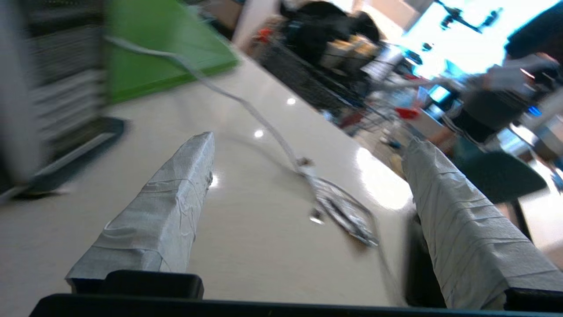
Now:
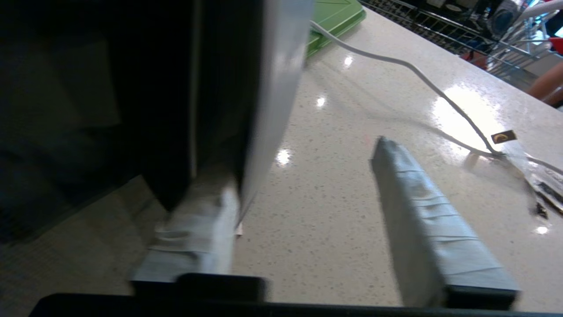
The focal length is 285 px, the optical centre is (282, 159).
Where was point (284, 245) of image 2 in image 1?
[98, 204]
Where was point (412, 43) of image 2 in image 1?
[273, 90]
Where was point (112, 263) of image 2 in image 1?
out of view
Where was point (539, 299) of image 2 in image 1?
[284, 265]
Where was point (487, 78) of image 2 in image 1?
[323, 124]
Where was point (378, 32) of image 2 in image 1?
[248, 78]
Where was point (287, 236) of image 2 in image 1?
[104, 199]
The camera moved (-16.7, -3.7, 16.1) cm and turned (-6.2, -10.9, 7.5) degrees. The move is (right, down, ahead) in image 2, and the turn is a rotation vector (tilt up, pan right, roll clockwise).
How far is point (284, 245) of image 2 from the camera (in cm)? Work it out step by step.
In image 1: (98, 204)
Lens distortion: small
Without the rotation = (98, 204) rotated by (6.2, 10.9, -7.5) degrees = (174, 188)
Parallax in x = 174 - 284 = -110 px
Pixels from centre = 174 - 282 = -108 px
Depth = (focal length × move right - pixels from centre × move ahead) / parallax = (285 × (-16.7) - (-108) × 16.1) / (-110) = (-4759.5 - (-1738.8)) / (-110) = -3020.7 / (-110) = 27.5 cm
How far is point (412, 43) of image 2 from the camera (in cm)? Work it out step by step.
In image 1: (273, 90)
Lens distortion: small
Without the rotation = (273, 90) rotated by (6.2, 10.9, -7.5) degrees = (317, 54)
Parallax in x = 317 - 412 = -95 px
Pixels from centre = 317 - 282 = 35 px
Depth = (focal length × move right - pixels from centre × move ahead) / parallax = (285 × (-16.7) - 35 × 16.1) / (-95) = (-4759.5 - 563.5) / (-95) = -5323 / (-95) = 56.0 cm
